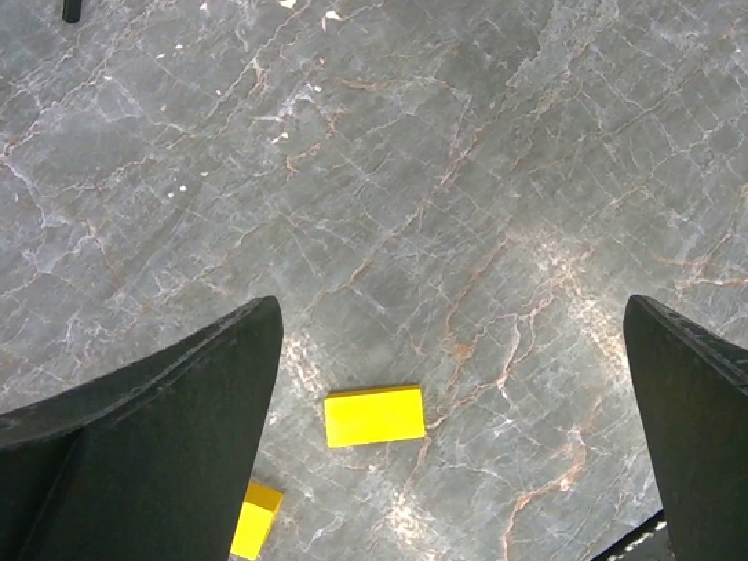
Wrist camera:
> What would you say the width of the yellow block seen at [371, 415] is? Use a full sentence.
Edge to edge, the yellow block seen at [371, 415] spans 1.0 in.
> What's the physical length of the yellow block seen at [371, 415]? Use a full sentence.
Measured end to end, the yellow block seen at [371, 415] is approximately 2.0 in.
